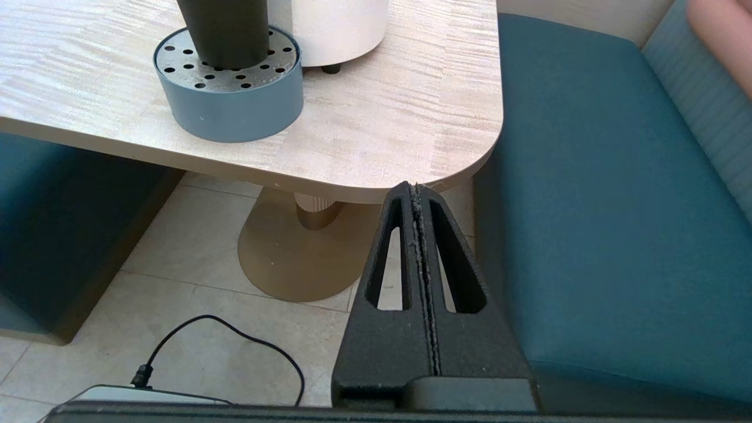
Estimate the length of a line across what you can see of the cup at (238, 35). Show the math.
Actual size ≈ 6.0 cm
Edge pixels: (190, 35), (268, 35)
Apparent size = 268 - 190 = 78 px
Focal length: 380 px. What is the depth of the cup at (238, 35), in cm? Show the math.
Distance from the camera = focal length · actual size / apparent size = 380 · 6.0 / 78 = 29.2 cm
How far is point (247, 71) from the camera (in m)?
0.315
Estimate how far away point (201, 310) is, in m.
0.970
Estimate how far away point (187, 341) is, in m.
0.920
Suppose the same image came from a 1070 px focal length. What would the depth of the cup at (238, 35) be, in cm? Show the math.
Distance from the camera = focal length · actual size / apparent size = 1070 · 6.0 / 78 = 82.3 cm
